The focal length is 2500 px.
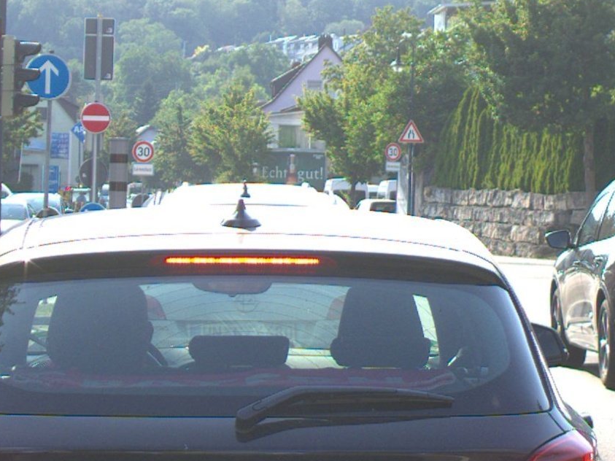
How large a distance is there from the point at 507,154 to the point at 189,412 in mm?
71509

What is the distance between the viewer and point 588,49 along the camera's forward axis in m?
61.0

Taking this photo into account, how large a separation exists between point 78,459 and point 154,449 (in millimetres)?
165

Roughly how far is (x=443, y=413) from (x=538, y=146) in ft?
221

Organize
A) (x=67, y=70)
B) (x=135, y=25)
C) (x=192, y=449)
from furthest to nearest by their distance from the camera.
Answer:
1. (x=135, y=25)
2. (x=67, y=70)
3. (x=192, y=449)

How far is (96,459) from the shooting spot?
4.99 m

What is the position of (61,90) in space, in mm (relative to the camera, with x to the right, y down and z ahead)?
(-3226, -1825, 32717)

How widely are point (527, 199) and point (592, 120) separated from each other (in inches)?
407

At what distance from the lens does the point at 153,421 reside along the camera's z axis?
16.4ft

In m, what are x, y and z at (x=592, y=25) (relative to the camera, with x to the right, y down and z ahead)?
(6.88, -4.91, 60.65)

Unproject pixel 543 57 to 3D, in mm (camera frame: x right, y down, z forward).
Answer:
(5794, -4212, 61398)

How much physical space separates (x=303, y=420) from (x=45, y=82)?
2780 cm

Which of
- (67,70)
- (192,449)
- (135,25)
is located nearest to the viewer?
(192,449)

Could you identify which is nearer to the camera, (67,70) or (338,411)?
(338,411)

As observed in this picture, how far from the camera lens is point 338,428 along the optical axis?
494 centimetres

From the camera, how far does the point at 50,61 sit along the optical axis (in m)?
32.3

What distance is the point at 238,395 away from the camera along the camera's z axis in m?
5.31

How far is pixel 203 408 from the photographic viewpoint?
202 inches

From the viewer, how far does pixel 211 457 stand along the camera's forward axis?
4.88 metres

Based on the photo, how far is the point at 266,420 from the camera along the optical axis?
16.2 feet

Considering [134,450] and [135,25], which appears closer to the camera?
[134,450]

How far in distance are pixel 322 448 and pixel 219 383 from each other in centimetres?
60
